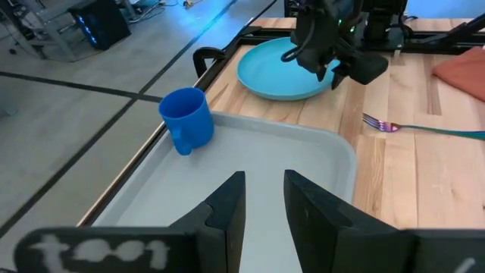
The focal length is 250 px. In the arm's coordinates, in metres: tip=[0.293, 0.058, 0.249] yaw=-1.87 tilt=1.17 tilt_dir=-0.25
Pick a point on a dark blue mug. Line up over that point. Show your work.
Dark blue mug: pixel (187, 133)
Going straight down, the gripper lands: below the image
Error right in the image ~ -0.140 m
Error up in the image ~ 0.270 m
Image right, in the arm's axes = (cos(yaw), sin(yaw)) = (cos(-1.87), sin(-1.87)) = (-0.295, -0.956)
Image up, in the arm's axes = (-sin(yaw), cos(yaw)) = (0.956, -0.295)
Move = error right * image right + error up * image up = -0.140 * (-0.295, -0.956) + 0.270 * (0.956, -0.295) = (0.299, 0.054) m
Goal = tip + move = (0.293, 0.058) + (0.299, 0.054) = (0.592, 0.112) m
Distance to move = sqrt(0.299**2 + 0.054**2) = 0.304 m
Lined up to begin with (within 0.02 m)? 0.304 >= 0.02, so no
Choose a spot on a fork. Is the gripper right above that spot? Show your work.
Fork: pixel (388, 127)
Going straight down, the gripper lands: below the image
Error right in the image ~ 0.230 m
Error up in the image ~ 0.280 m
Image right, in the arm's axes = (cos(yaw), sin(yaw)) = (cos(-1.87), sin(-1.87)) = (-0.295, -0.956)
Image up, in the arm's axes = (-sin(yaw), cos(yaw)) = (0.956, -0.295)
Move = error right * image right + error up * image up = 0.230 * (-0.295, -0.956) + 0.280 * (0.956, -0.295) = (0.200, -0.302) m
Goal = tip + move = (0.293, 0.058) + (0.200, -0.302) = (0.493, -0.244) m
Distance to move = sqrt(0.200**2 + (-0.302)**2) = 0.362 m
Lined up (within 0.02 m)? 0.362 >= 0.02, so no
